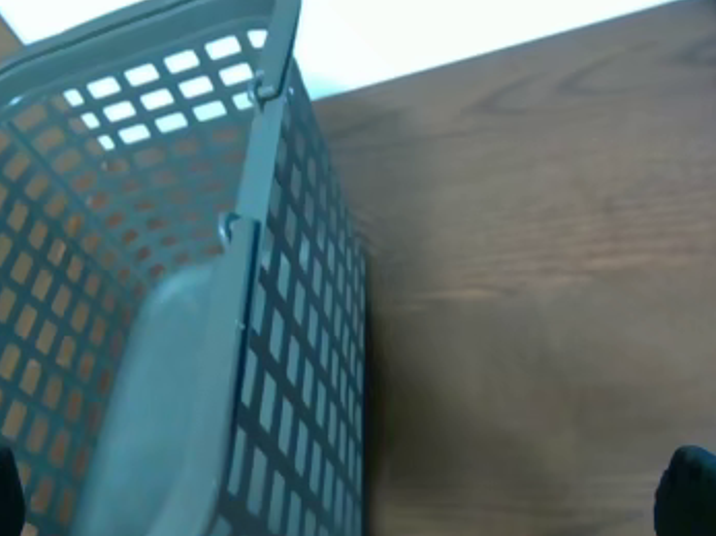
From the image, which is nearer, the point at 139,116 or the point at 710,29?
the point at 139,116

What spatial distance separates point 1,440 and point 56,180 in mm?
220

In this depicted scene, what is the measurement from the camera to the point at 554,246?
0.562 meters

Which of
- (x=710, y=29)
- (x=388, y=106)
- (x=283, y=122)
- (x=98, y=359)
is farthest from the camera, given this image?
(x=388, y=106)

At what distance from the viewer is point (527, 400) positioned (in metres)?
0.484

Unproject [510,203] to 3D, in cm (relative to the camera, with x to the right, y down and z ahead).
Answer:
(13.7, -5.9, 60.9)

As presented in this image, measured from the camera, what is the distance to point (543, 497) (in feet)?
1.438

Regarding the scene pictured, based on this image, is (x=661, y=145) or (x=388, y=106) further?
(x=388, y=106)

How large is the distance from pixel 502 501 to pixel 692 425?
13.0 cm

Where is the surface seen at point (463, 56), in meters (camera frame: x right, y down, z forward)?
(0.122, -0.246, 0.776)

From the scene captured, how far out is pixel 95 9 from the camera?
0.759 metres

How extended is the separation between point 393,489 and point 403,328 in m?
0.136

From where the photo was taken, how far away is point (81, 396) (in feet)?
1.838

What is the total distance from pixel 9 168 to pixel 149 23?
0.173 meters

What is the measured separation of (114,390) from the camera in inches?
23.53

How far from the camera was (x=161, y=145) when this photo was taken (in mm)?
555

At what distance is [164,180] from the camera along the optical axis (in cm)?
58.9

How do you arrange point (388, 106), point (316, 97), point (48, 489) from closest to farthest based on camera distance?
point (48, 489) → point (388, 106) → point (316, 97)

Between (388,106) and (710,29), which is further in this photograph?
(388,106)

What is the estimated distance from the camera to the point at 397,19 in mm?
747

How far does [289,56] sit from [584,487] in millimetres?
321

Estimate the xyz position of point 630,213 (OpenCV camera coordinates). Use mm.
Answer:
(223, -45, 557)

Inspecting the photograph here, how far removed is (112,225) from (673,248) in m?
0.484
